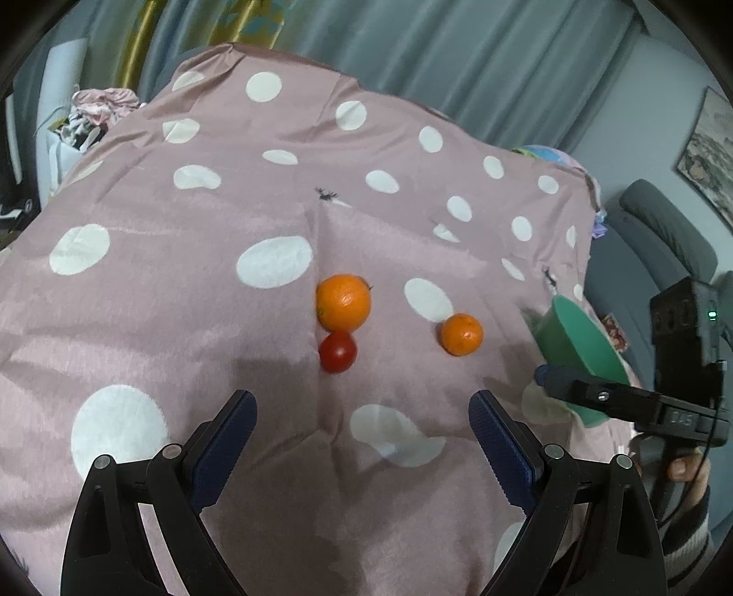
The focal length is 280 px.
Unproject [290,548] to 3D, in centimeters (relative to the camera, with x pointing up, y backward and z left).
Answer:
(-11.3, -9.7, 3.5)

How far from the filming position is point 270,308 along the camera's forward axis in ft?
0.651

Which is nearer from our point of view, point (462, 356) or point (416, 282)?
point (462, 356)

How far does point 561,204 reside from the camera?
623 mm

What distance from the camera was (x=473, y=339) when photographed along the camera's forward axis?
26.1 cm

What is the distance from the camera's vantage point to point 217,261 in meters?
0.222

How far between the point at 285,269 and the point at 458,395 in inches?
7.52

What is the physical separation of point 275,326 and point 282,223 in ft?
0.459

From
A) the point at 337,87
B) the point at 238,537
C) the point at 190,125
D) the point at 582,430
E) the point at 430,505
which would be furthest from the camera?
the point at 337,87

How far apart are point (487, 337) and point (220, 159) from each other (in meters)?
0.452

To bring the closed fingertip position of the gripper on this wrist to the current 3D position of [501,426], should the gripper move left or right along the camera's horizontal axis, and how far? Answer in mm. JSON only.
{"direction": "right", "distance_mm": 48}

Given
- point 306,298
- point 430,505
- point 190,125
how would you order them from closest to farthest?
point 430,505
point 306,298
point 190,125

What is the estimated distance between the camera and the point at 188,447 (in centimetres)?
6.8

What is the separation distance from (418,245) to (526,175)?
57.0cm

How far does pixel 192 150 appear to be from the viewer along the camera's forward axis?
328 millimetres

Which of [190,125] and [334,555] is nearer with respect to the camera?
[334,555]

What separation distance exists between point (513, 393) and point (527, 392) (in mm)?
18

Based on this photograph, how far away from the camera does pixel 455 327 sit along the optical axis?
0.870 feet

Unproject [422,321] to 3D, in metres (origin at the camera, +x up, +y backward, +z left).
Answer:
(-0.009, -0.296, -0.063)

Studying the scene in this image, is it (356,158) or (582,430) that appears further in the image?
(356,158)

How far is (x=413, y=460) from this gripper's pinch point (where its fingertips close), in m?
0.064

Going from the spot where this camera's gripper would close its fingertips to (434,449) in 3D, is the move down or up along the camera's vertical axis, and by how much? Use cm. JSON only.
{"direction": "down", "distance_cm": 5.1}

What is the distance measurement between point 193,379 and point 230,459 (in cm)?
9.1

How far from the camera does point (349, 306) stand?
20.7 cm

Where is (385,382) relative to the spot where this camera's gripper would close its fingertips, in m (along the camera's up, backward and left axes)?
(-0.021, -0.090, -0.018)

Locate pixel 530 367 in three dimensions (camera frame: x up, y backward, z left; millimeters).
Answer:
(-64, -283, -195)

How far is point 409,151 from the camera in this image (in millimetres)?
549
